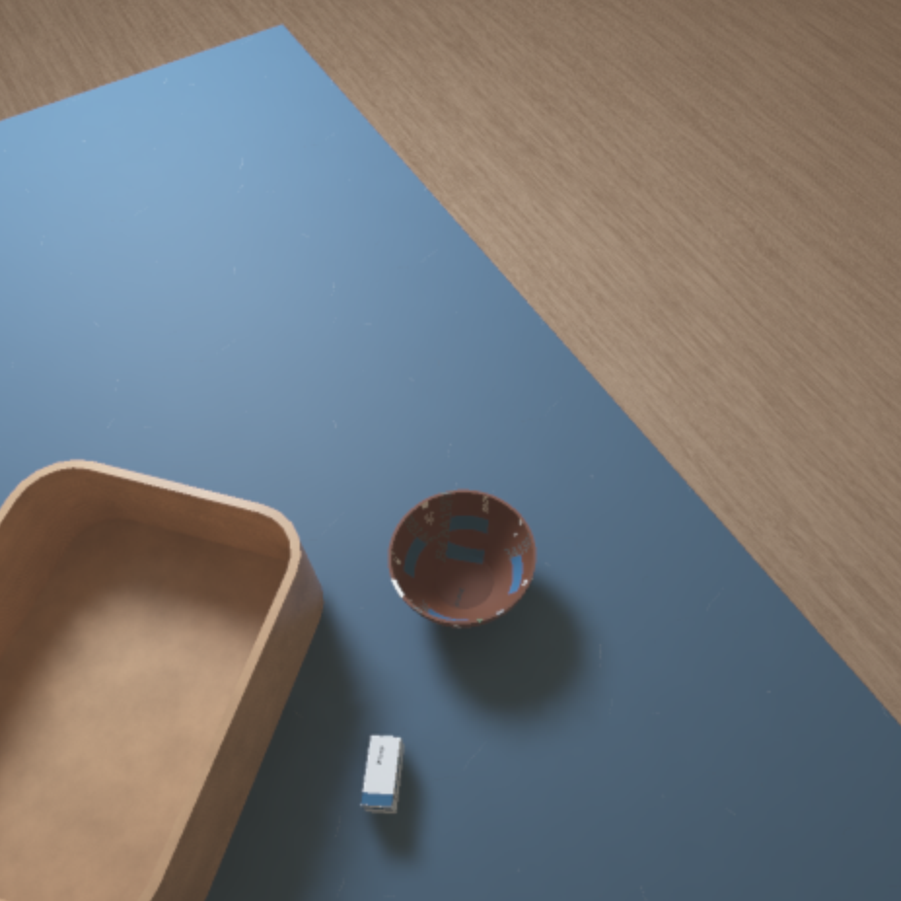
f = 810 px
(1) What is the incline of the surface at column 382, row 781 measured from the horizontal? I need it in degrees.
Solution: 0°.
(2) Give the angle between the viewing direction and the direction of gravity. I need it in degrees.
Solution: 33°.
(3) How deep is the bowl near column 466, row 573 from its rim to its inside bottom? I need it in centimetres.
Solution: 7 centimeters.
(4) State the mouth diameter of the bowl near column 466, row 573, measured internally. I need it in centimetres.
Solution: 14 centimeters.
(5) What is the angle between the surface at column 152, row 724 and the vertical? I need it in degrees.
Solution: 90°.
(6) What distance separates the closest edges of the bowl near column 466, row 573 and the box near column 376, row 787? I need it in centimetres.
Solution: 11 centimeters.
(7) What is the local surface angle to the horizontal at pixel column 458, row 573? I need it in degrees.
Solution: 0°.
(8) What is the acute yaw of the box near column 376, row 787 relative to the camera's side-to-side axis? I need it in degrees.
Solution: 84°.
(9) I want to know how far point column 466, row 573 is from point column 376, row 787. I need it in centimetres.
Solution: 24 centimeters.
